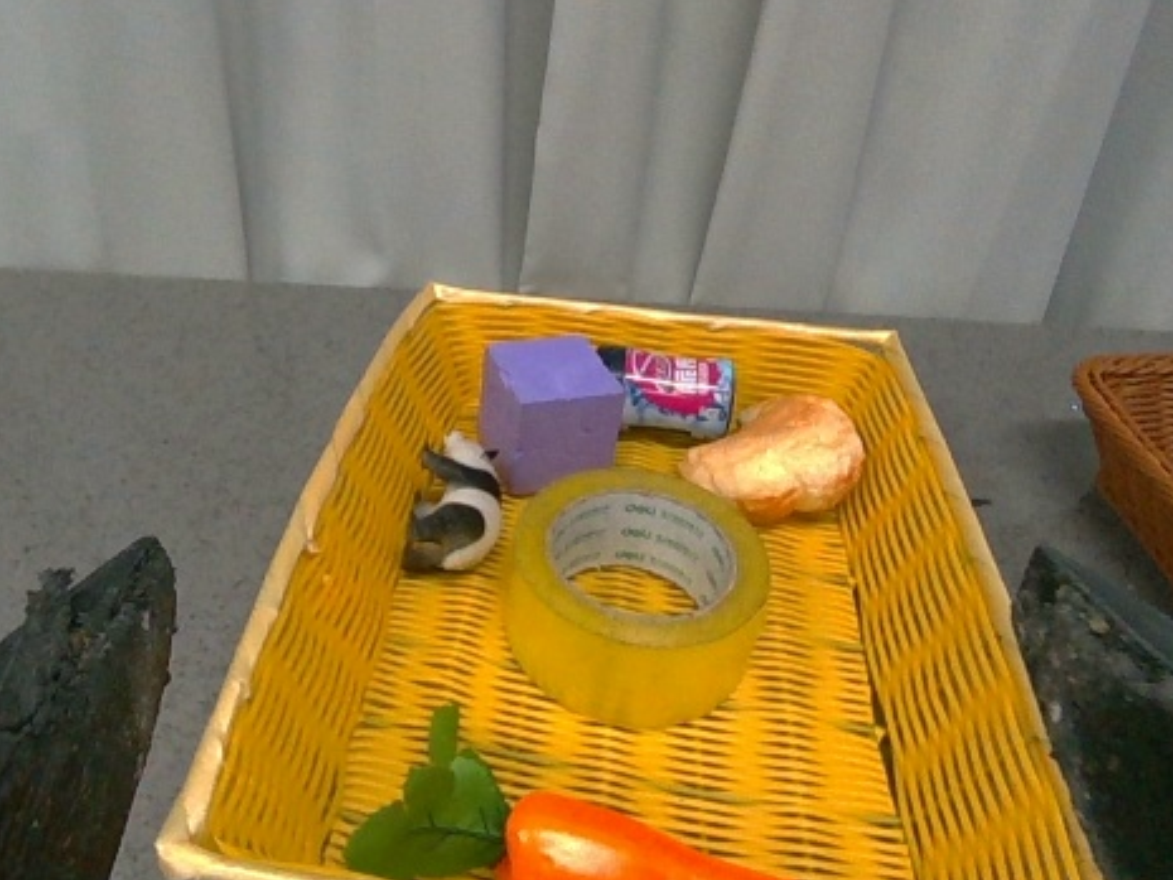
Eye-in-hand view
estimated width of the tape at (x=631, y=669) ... 10cm.
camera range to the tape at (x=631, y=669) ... 40cm.
